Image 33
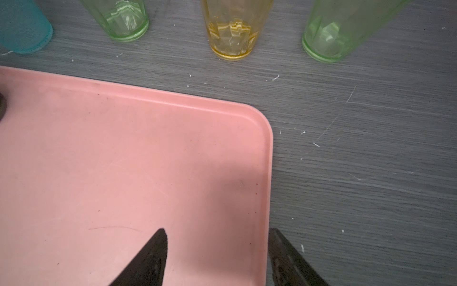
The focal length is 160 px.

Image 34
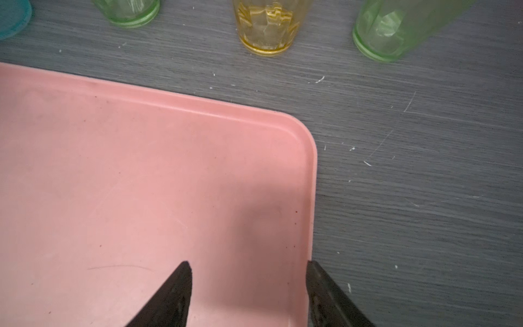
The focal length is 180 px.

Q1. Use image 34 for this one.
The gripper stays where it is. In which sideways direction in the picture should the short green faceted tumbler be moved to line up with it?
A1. right

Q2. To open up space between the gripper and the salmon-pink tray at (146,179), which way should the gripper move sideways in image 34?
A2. right

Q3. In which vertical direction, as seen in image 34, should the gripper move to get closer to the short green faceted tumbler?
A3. up

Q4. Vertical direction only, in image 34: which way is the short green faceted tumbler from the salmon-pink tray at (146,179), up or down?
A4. up

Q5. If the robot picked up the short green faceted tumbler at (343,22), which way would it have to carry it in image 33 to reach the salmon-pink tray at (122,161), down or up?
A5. down

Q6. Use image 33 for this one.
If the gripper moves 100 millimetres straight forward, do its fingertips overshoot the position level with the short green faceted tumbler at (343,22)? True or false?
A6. false

